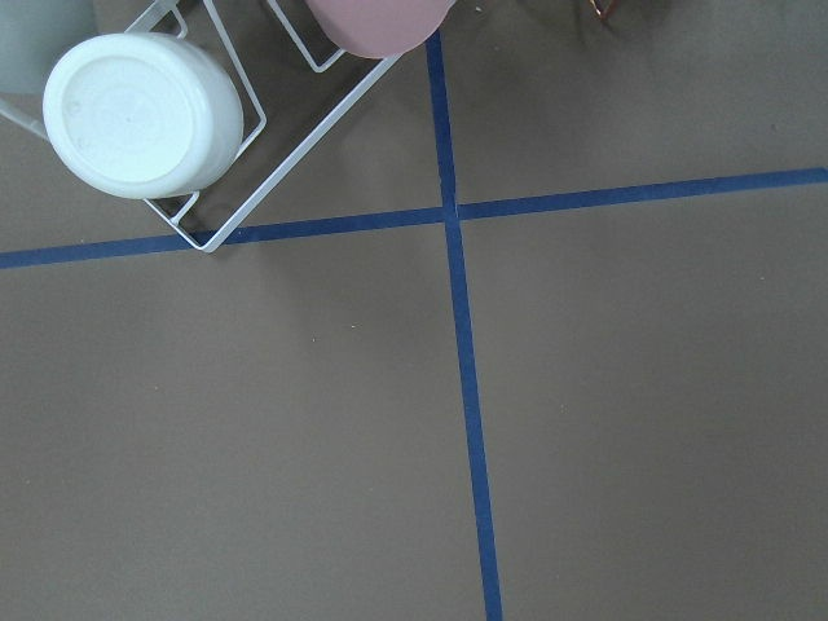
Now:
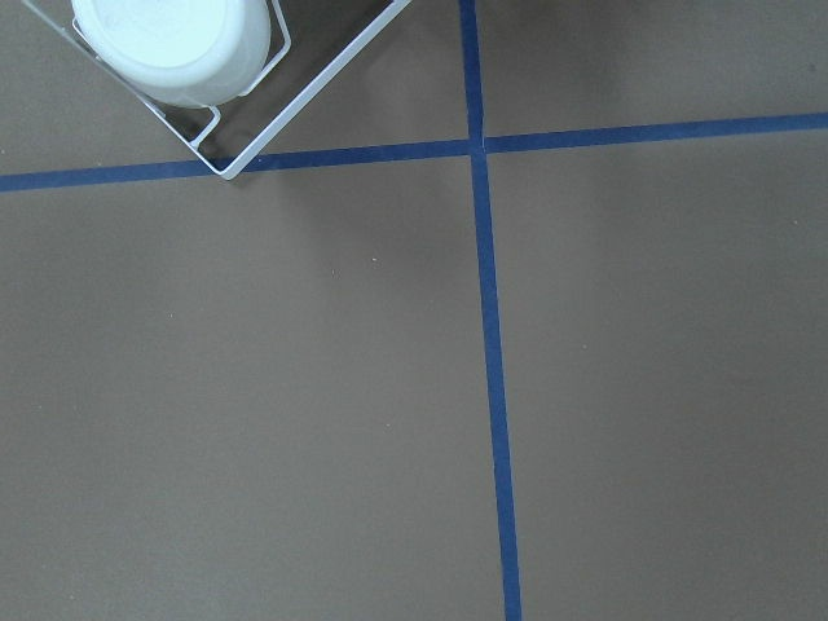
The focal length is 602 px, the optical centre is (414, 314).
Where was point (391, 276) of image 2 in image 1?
[371, 342]
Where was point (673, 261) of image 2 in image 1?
[645, 320]
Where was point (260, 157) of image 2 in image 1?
[240, 229]
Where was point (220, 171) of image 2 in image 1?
[200, 246]
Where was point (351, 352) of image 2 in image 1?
[333, 418]
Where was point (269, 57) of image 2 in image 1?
[246, 135]
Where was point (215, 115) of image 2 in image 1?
[193, 194]
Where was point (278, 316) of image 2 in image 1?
[261, 384]
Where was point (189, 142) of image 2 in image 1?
[169, 219]
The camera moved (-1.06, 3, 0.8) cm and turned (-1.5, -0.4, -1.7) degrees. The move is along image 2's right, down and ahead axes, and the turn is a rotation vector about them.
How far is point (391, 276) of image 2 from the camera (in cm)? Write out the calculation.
In image 1: (371, 342)
Lens distortion: small
Corrected for the turn = (371, 342) rotated by (1.5, 0.4, 1.7) degrees = (375, 325)
Shift in y = 325 − 276 = 49 px
Pixels from centre = 325 − 314 = 11 px
Depth = (focal length × move down − pixels from centre × move ahead) / shift = (602 × 3 − 11 × 0.8) / 49 = (1806 − 8.8) / 49 = 1797.2 / 49 = 36.7 cm
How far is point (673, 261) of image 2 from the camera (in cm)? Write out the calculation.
In image 1: (645, 320)
Lens distortion: small
Corrected for the turn = (645, 320) rotated by (1.5, 0.4, 1.7) degrees = (650, 311)
Shift in y = 311 − 261 = 50 px
Pixels from centre = 311 − 314 = -3 px
Depth = (focal length × move down − pixels from centre × move ahead) / shift = (602 × 3 − (-3) × 0.8) / 50 = (1806 − (-2.4)) / 50 = 1808.4 / 50 = 36.2 cm
